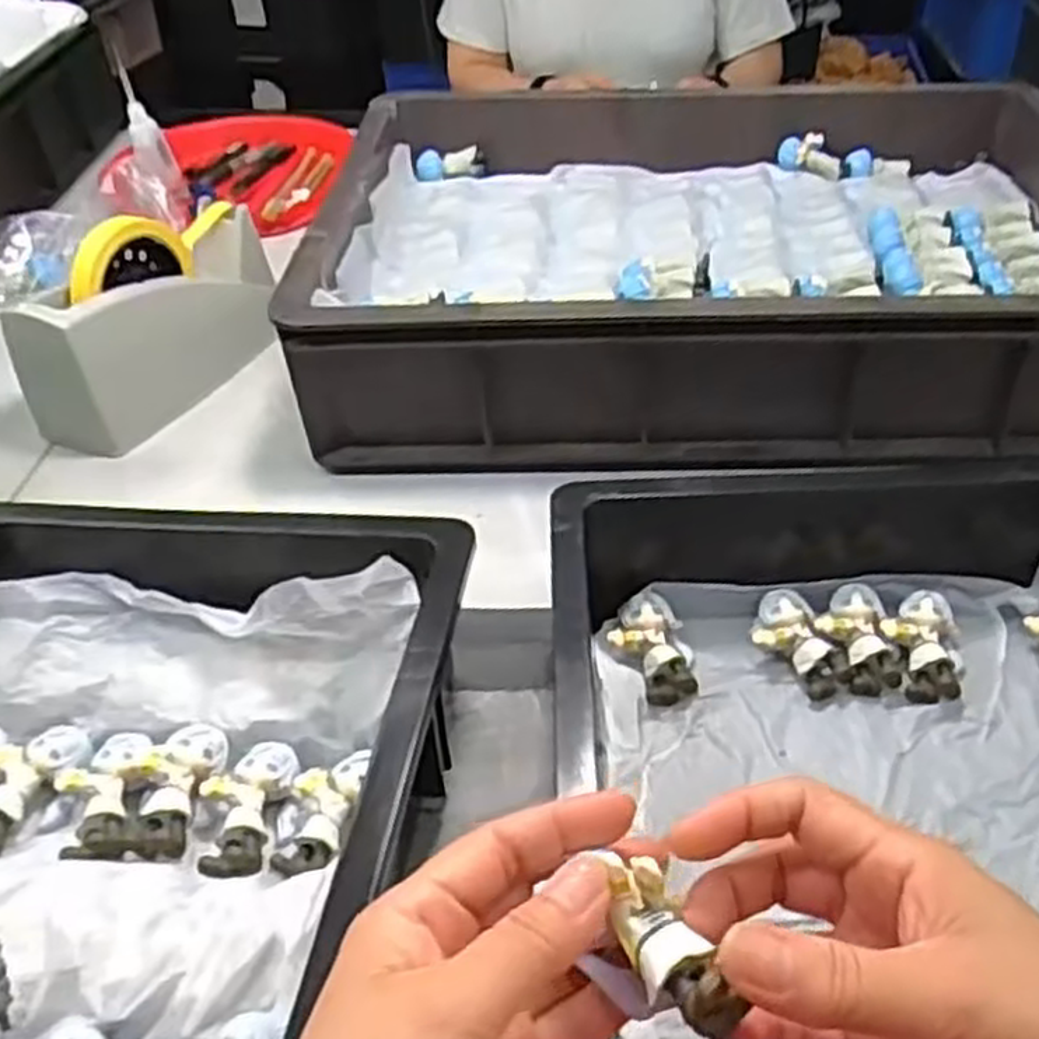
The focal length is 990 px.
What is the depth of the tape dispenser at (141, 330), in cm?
72.4
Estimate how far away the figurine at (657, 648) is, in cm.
53.2
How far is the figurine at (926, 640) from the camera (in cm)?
53.3
